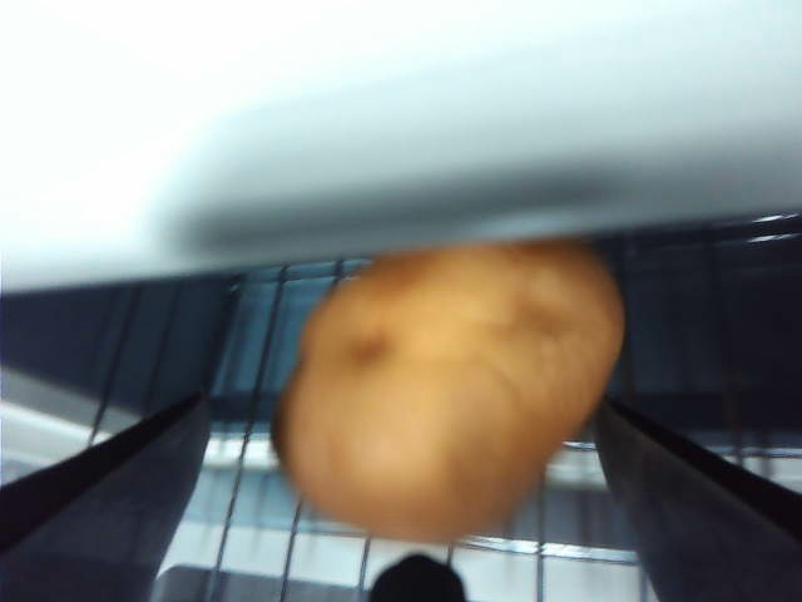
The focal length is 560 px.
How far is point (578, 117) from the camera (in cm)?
7.6
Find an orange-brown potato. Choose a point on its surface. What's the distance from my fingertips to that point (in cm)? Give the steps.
Where the fingertips would meet: pixel (410, 408), depth ≈ 13.4 cm
Orange-brown potato: pixel (449, 369), depth ≈ 10.5 cm
Forward = object depth - fingertip depth = 10.5 - 13.4 = -2.9 cm
Right of the fingertips ≈ 0.7 cm
Down from the fingertips ≈ -1.3 cm
Distance = √(forward² + right² + down²) = √((-2.9)² + 0.7² + (-1.3)²) = 3.3 cm
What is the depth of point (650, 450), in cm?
10.9
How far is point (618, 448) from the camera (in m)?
0.122
